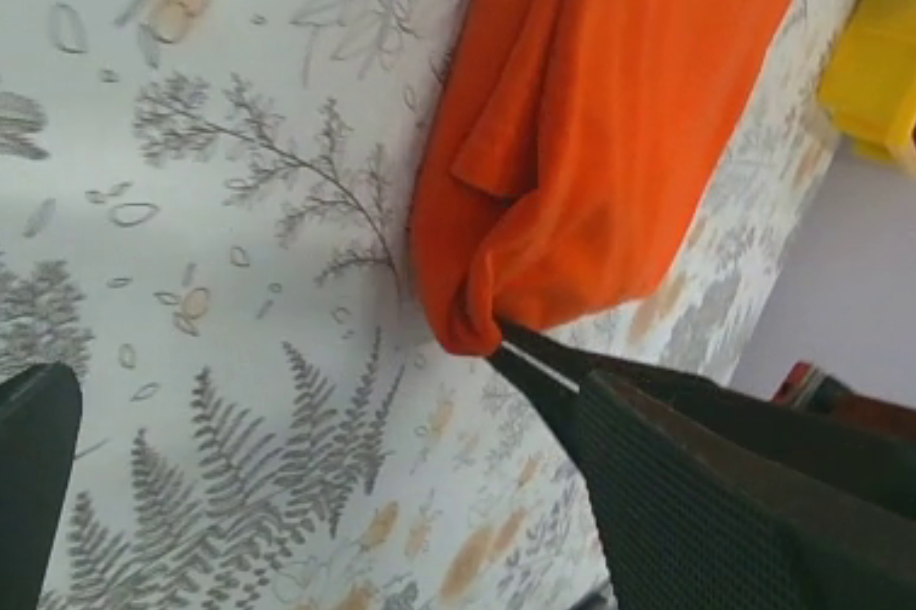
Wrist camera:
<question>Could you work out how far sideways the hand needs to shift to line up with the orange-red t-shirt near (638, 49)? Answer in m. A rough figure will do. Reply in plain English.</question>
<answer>Laterally, the orange-red t-shirt near (638, 49) lies away from the gripper tips by 0.09 m right.</answer>
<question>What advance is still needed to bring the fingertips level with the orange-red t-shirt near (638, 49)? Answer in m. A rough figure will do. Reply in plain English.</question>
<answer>Moving straight along its axis, the tool tip reaches the level of the orange-red t-shirt near (638, 49) after 0.14 m.</answer>
